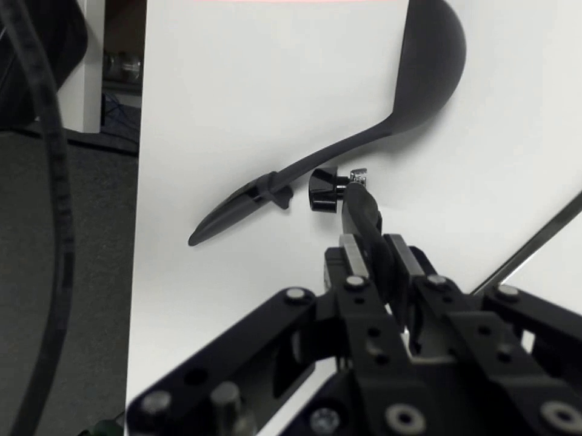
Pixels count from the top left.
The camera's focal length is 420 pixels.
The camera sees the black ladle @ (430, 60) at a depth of 0.251 m.
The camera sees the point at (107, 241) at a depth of 1.738 m.
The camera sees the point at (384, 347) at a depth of 0.091 m.
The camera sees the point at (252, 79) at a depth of 0.379 m.
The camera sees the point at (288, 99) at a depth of 0.362 m.
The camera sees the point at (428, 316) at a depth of 0.116 m.
